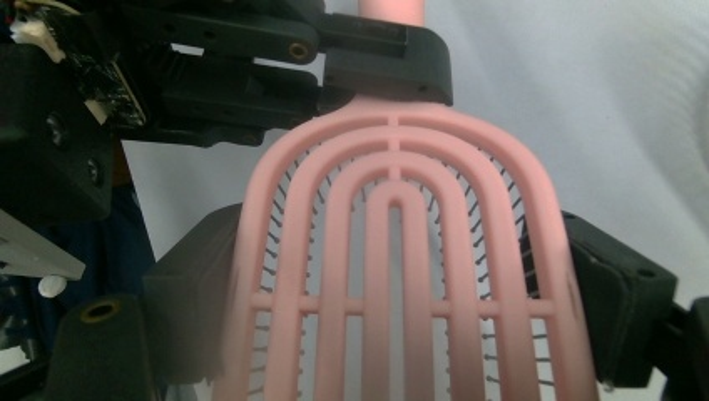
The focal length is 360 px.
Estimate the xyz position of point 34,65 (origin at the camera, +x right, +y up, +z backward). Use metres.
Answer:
(-0.080, 0.033, -0.090)

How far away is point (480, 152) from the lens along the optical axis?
0.084 m

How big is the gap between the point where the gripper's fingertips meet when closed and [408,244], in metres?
0.039

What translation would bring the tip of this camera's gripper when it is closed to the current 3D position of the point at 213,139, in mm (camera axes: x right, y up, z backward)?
(-62, 29, -26)

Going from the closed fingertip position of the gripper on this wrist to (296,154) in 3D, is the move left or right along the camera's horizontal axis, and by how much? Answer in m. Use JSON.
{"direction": "left", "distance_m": 0.023}

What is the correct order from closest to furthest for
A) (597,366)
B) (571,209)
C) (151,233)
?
(597,366) → (571,209) → (151,233)

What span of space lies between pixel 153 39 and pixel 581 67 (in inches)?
7.94

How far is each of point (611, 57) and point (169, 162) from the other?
264 millimetres

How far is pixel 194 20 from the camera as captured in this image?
0.306ft

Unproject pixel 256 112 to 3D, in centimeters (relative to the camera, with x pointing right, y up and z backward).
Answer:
(-3.3, 3.0, -12.4)

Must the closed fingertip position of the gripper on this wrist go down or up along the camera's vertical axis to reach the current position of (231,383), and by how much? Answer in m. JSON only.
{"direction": "down", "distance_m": 0.027}

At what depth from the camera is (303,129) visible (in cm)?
9.1

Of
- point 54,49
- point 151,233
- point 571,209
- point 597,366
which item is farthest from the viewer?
point 151,233

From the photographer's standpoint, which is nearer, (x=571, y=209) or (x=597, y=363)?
(x=597, y=363)

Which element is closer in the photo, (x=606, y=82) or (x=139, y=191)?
(x=606, y=82)

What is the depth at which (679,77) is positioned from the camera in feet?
0.600

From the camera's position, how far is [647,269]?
0.063 m

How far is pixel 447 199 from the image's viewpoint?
0.257ft

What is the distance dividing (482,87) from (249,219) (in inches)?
6.61

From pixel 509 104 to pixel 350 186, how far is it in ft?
0.506

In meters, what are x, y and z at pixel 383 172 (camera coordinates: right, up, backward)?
(0.007, 0.006, -0.083)

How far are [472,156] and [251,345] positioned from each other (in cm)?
6.2

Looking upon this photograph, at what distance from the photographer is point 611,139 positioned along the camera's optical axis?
0.186m

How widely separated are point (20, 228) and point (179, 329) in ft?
0.208

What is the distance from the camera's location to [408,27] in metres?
0.099

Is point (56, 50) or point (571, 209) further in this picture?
point (571, 209)

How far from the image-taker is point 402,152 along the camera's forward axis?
0.083m
